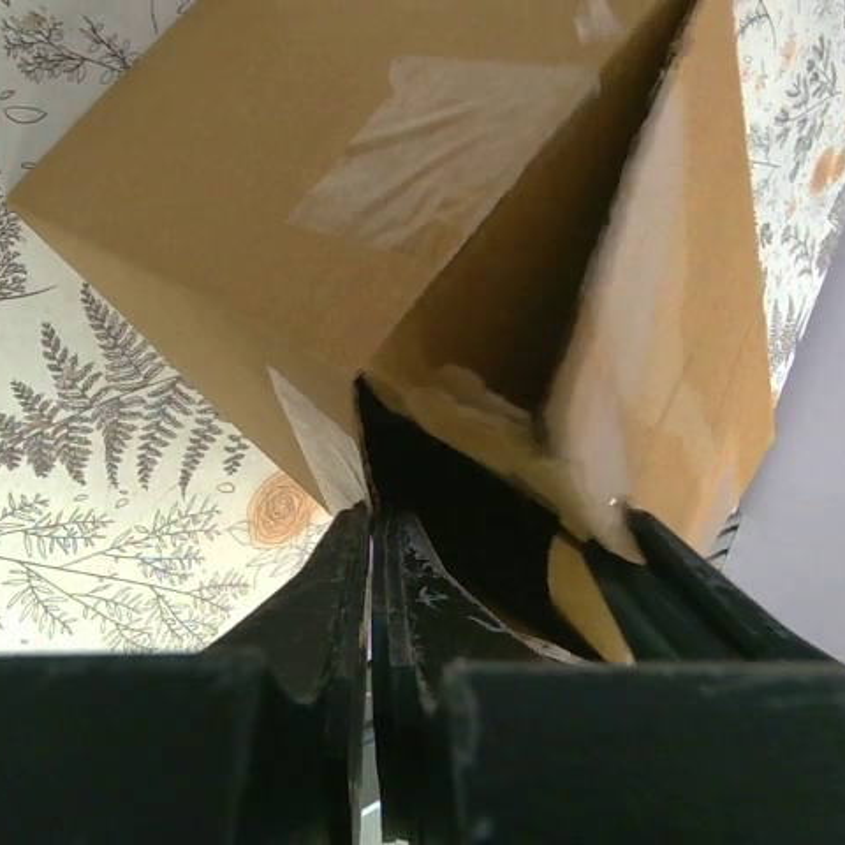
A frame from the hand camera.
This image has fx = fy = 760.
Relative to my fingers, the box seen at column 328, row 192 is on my left.
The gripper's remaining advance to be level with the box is 48 millimeters.
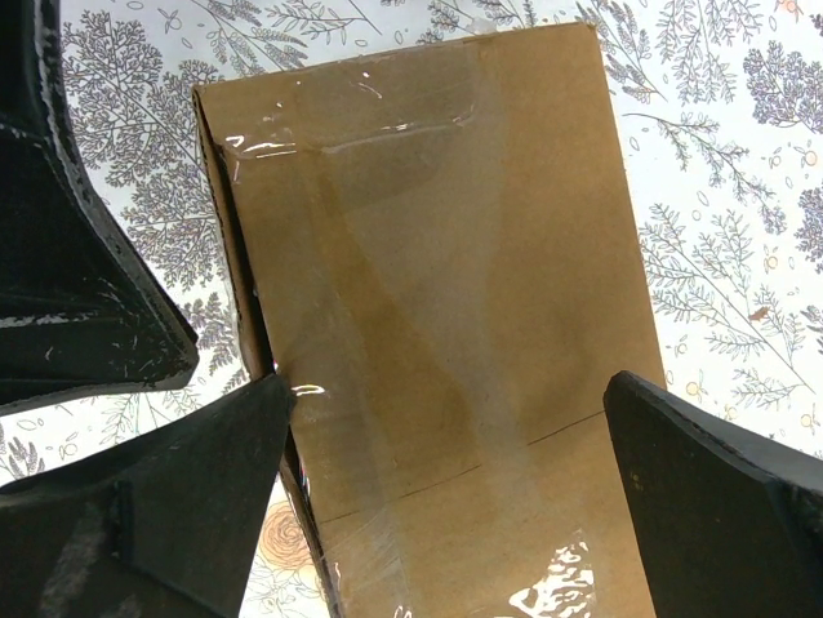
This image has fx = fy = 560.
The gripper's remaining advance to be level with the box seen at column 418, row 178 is 43 millimeters.
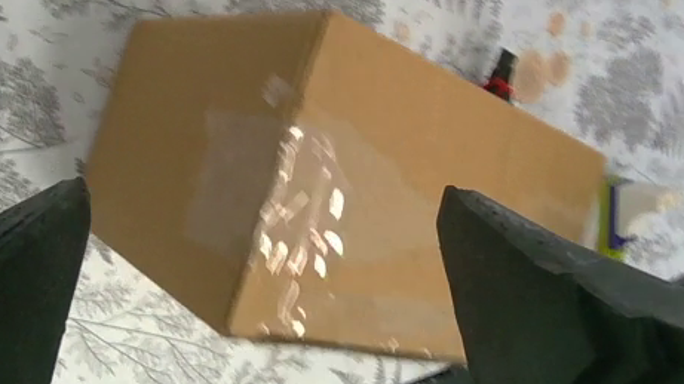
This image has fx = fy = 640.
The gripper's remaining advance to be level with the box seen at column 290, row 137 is 49 millimeters.
